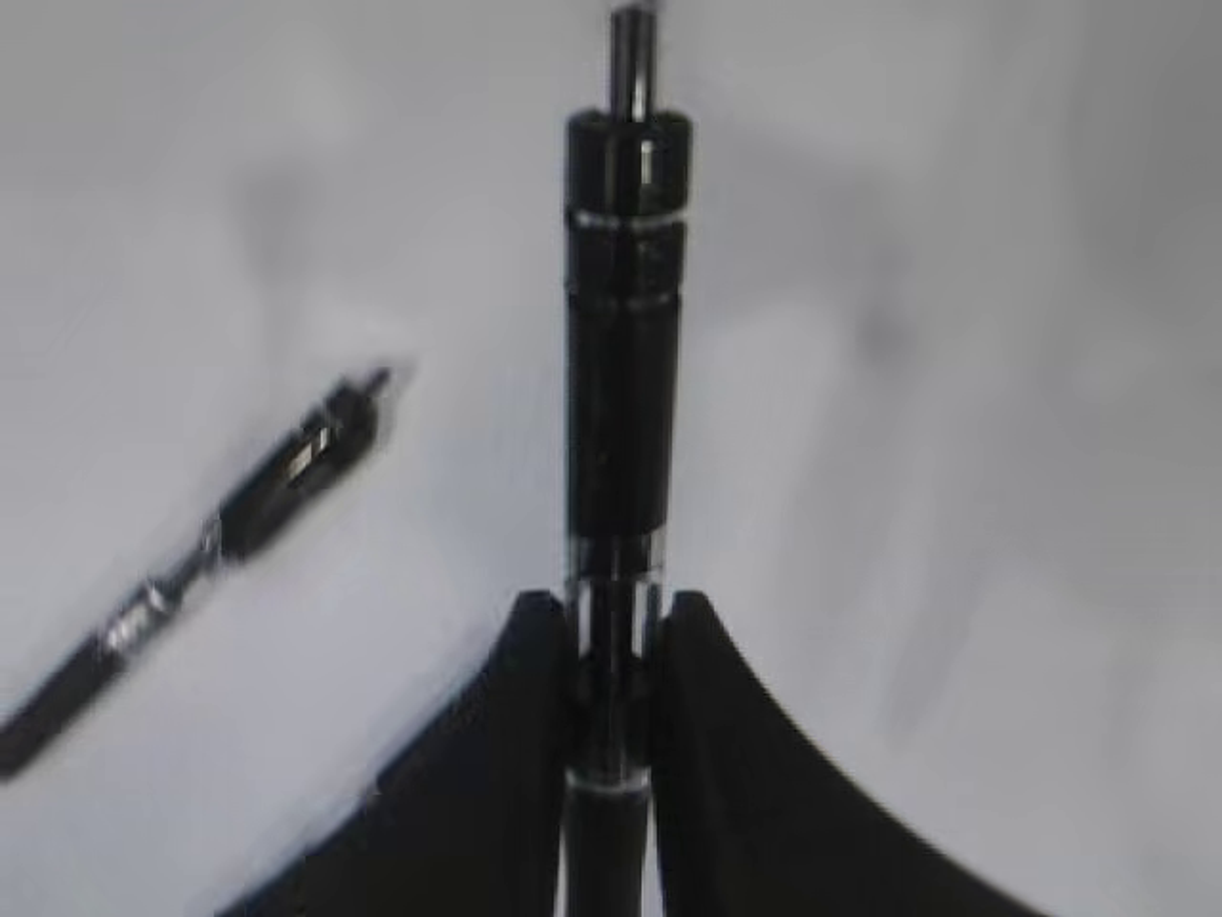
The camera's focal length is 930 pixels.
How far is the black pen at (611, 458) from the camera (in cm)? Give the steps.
Physical span ≈ 1.1 cm
Endpoints: (566, 458), (671, 458)
Span in the image = 671 - 566 = 105 px
Depth = focal length × physical span / span in the image = 930 × 1.1 / 105 = 9.7 cm
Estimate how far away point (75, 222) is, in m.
0.223
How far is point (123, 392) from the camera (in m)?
0.226
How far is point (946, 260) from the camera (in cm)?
21.8
